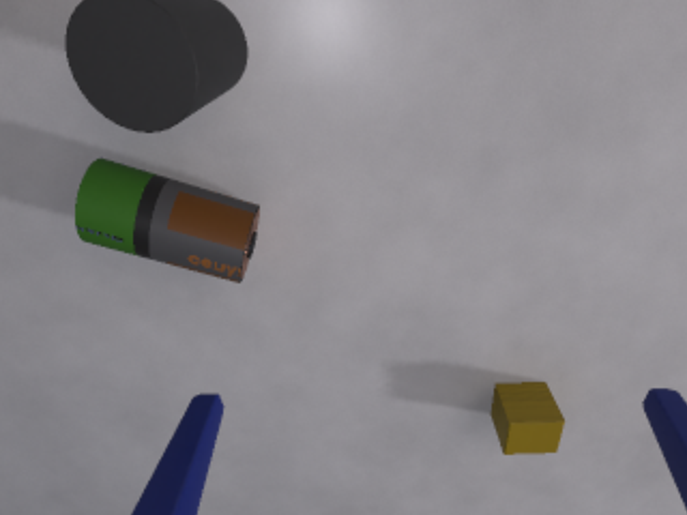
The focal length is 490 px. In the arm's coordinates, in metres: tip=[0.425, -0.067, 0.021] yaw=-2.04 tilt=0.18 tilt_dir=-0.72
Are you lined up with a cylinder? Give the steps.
Cylinder: pixel (153, 54)
Spot straight below the gripper: (400, 231)
Offset right in the picture: about -0.065 m
Offset up in the picture: about 0.076 m
Picture right, in the arm's axes = (cos(yaw), sin(yaw)) = (cos(-2.04), sin(-2.04)) = (-0.452, -0.892)
Picture up, in the arm's axes = (-sin(yaw), cos(yaw)) = (0.892, -0.452)
Move = offset right * picture right + offset up * picture up = -0.065 * (-0.452, -0.892) + 0.076 * (0.892, -0.452) = (0.097, 0.024) m
Target = tip + move = (0.425, -0.067) + (0.097, 0.024) = (0.522, -0.043) m
Distance to move = sqrt(0.097^2 + 0.024^2) = 0.100 m
Lined up (within 0.02 m)? 0.100 >= 0.02, so no
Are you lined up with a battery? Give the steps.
Battery: pixel (166, 219)
Spot straight below the gripper: (400, 231)
Offset right in the picture: about -0.089 m
Offset up in the picture: about 0.020 m
Picture right, in the arm's axes = (cos(yaw), sin(yaw)) = (cos(-2.04), sin(-2.04)) = (-0.452, -0.892)
Picture up, in the arm's axes = (-sin(yaw), cos(yaw)) = (0.892, -0.452)
Move = offset right * picture right + offset up * picture up = -0.089 * (-0.452, -0.892) + 0.020 * (0.892, -0.452) = (0.058, 0.070) m
Target = tip + move = (0.425, -0.067) + (0.058, 0.070) = (0.483, 0.003) m
Distance to move = sqrt(0.058^2 + 0.070^2) = 0.091 m
Lined up (within 0.02 m)? 0.091 >= 0.02, so no
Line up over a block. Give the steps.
Block: pixel (527, 417)
Spot straight below the gripper: (400, 231)
Offset right in the picture: about 0.061 m
Offset up in the picture: about -0.090 m
Picture right, in the arm's axes = (cos(yaw), sin(yaw)) = (cos(-2.04), sin(-2.04)) = (-0.452, -0.892)
Picture up, in the arm's axes = (-sin(yaw), cos(yaw)) = (0.892, -0.452)
Move = offset right * picture right + offset up * picture up = 0.061 * (-0.452, -0.892) + (-0.090) * (0.892, -0.452) = (-0.108, -0.014) m
Target = tip + move = (0.425, -0.067) + (-0.108, -0.014) = (0.317, -0.081) m
Distance to move = sqrt((-0.108)^2 + (-0.014)^2) = 0.109 m
Lined up before the move (within 0.02 m)? 0.109 >= 0.02, so no
